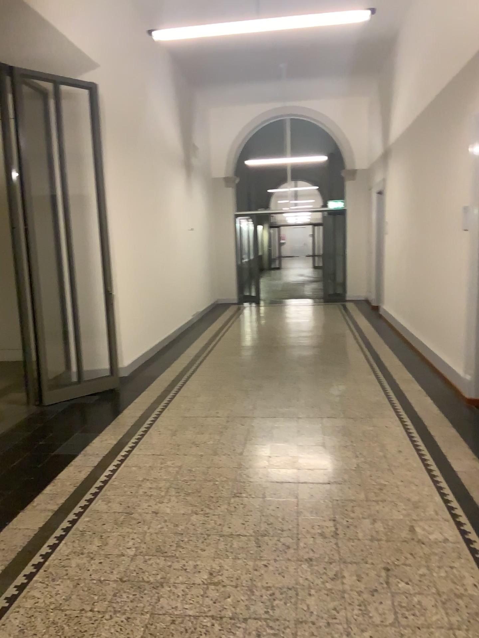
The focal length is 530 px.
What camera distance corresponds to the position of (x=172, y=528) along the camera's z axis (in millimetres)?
2814

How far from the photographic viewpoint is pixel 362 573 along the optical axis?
7.82 feet

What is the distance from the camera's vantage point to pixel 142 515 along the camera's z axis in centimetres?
295

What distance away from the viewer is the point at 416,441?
151 inches

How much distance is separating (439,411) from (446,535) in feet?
6.20

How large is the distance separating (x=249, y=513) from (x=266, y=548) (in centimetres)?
35

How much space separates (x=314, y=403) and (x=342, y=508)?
1847 millimetres

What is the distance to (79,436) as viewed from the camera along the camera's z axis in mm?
4188

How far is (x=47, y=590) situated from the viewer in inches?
92.9

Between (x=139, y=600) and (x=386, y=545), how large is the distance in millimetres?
1196

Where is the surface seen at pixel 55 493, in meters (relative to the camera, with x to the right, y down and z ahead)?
(-1.12, 1.11, 3.24)

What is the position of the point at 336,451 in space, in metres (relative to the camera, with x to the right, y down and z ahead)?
(0.69, 0.98, 3.74)

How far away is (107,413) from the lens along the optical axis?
4711mm

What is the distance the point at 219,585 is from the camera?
2.34 m

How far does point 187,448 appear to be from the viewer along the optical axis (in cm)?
387

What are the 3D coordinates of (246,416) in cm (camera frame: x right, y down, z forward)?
(7, 89, 452)
